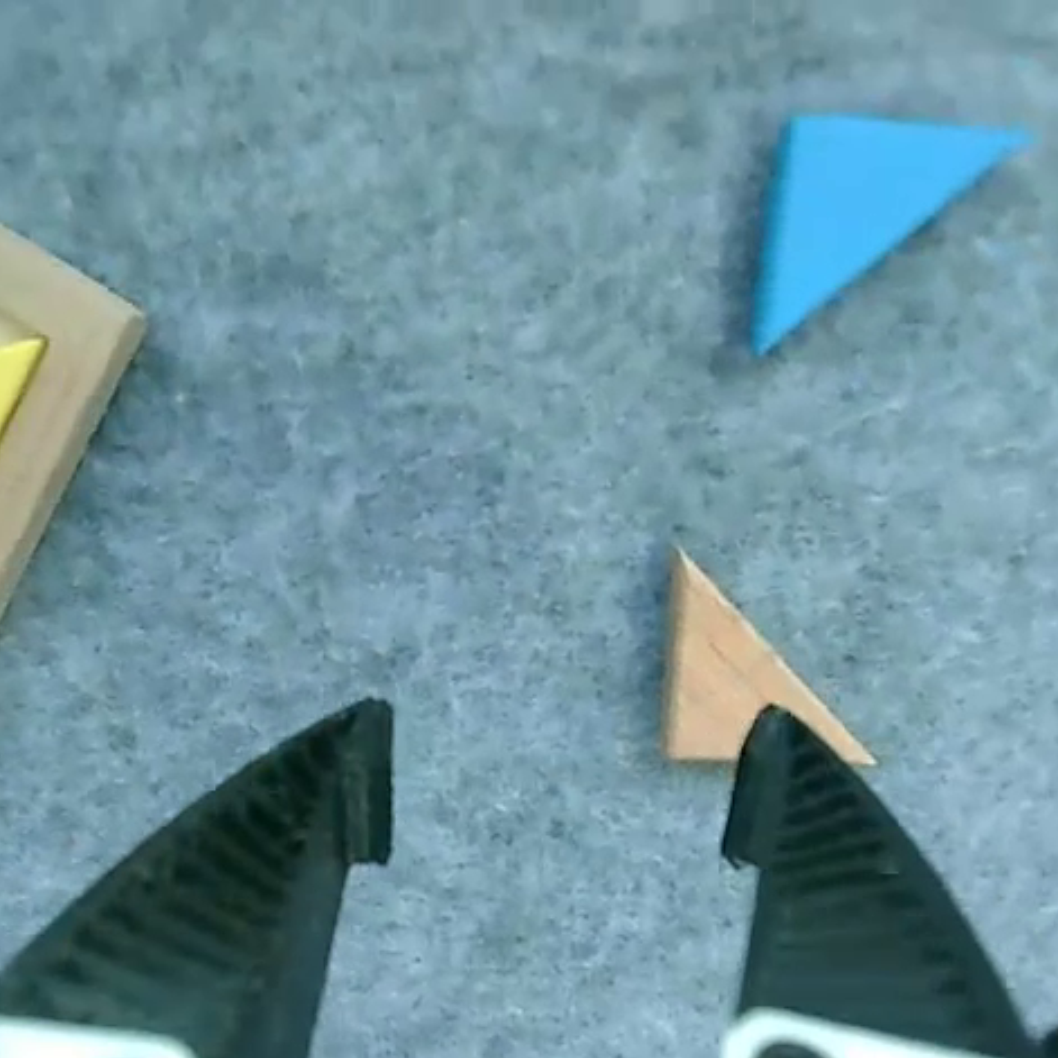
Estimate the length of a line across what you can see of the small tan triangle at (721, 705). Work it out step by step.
Actual span ≈ 2.5 cm
Opposite edges: (668, 756), (778, 653)
Apparent span = √((778 - 668)² + (756 - 653)²) = 151 px
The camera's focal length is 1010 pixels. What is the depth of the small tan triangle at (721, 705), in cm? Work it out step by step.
Distance = focal length × actual span / apparent span = 1010 × 2.5 / 151 = 16.7 cm
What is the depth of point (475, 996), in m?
0.185
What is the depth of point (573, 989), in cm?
18.4
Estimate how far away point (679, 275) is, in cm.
16.2
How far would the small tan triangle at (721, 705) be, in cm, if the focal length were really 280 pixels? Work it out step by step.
Distance = focal length × actual span / apparent span = 280 × 2.5 / 151 = 4.6 cm
